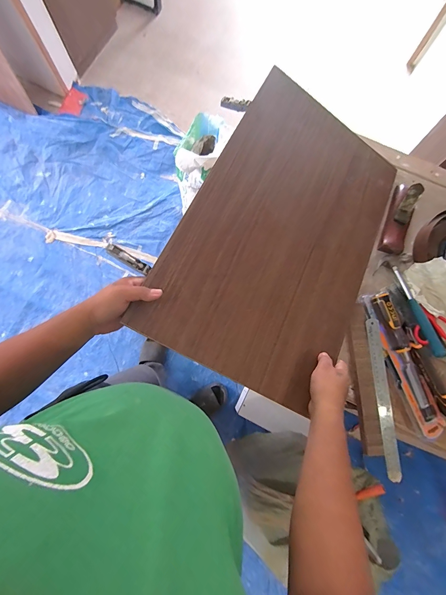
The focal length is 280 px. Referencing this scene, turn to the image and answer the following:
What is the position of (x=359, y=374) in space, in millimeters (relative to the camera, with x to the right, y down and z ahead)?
(287, 163, 594)

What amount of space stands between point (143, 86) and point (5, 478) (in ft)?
6.528

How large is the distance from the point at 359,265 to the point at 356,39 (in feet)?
7.137

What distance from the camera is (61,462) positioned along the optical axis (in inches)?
8.58

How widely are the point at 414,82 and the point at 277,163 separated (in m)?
1.922

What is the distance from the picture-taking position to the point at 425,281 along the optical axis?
2.173ft

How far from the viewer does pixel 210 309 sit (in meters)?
0.488

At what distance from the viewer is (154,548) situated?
0.623 ft

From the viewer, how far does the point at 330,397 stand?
45.3 cm

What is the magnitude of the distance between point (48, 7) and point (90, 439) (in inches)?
77.58

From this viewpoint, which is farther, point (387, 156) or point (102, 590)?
point (387, 156)

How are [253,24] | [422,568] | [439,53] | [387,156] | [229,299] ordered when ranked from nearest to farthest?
[229,299] → [387,156] → [422,568] → [439,53] → [253,24]

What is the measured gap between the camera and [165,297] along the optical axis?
45.9cm

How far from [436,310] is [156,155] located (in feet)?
4.884

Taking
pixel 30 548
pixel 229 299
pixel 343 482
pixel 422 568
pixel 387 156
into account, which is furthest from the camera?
pixel 422 568

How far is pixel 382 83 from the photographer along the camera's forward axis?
1.808 meters

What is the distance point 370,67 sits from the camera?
72.82 inches

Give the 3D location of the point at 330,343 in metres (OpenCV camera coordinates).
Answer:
(0.216, 0.093, 0.567)

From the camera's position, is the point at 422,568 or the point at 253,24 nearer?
the point at 422,568

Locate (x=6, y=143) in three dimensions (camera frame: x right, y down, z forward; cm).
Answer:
(-118.4, -83.8, 154.0)

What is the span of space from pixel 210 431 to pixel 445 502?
4.652 ft

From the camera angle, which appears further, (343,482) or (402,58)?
(402,58)

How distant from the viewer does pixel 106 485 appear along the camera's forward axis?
222 millimetres
